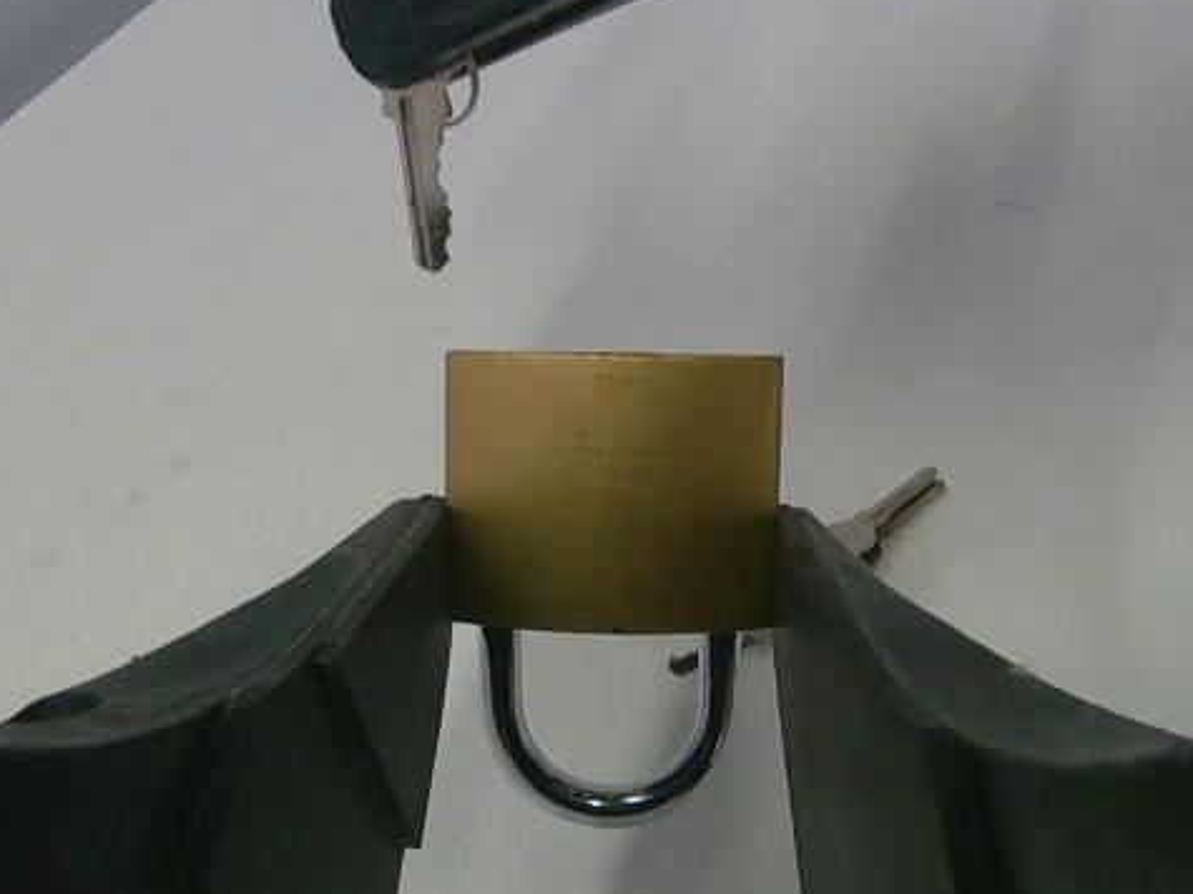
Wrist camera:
**how long is the small brass padlock near (x=614, y=475) actually, not in the image
In meters, please. Tell me briefly.**
Maybe 0.070m.

**Please tell me the depth of the thin key near (x=418, y=106) as seen from the camera. In meters, please. Tell me briefly.**
0.141m or so.

**What's the grasp width for the small brass padlock near (x=614, y=475) in meters? Tell me briefly.**
Roughly 0.045m.

